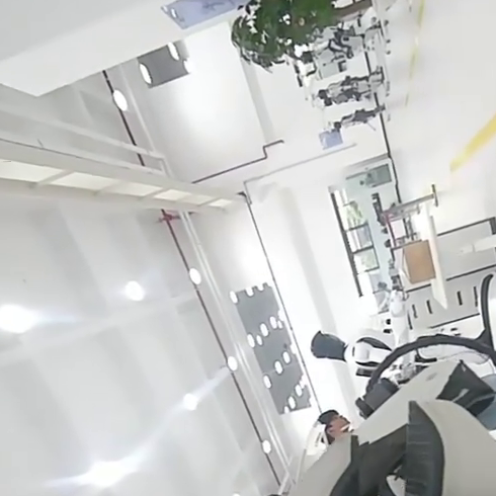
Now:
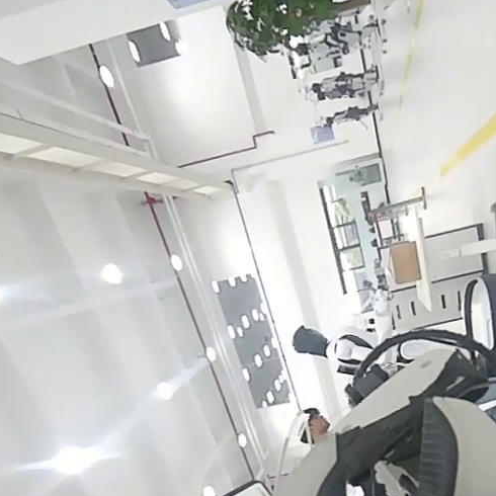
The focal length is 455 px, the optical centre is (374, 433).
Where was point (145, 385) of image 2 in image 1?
[170, 397]
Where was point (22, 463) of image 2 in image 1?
[58, 478]
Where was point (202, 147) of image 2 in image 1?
[215, 161]
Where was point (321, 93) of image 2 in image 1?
[327, 99]
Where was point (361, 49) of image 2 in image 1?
[365, 51]
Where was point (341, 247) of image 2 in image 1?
[355, 250]
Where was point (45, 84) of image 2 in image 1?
[63, 113]
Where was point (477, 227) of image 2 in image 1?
[489, 221]
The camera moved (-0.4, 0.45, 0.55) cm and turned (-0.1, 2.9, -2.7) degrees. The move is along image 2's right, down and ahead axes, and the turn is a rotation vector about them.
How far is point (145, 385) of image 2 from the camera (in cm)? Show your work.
Same point in image 1: (170, 397)
Lens distortion: small
With the camera's turn undone = (170, 397) rotated by (0.1, -2.9, 2.7) degrees = (144, 385)
Parallax in x = 144 - 145 = -1 px, too small to triangulate
Depth ≈ 591.6 cm
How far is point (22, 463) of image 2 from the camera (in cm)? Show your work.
Same point in image 1: (58, 478)
Lens distortion: small
With the camera's turn undone = (58, 478) rotated by (0.1, -2.9, 2.7) degrees = (21, 463)
Parallax in x = 21 - 22 = -1 px, too small to triangulate
Depth ≈ 434.5 cm
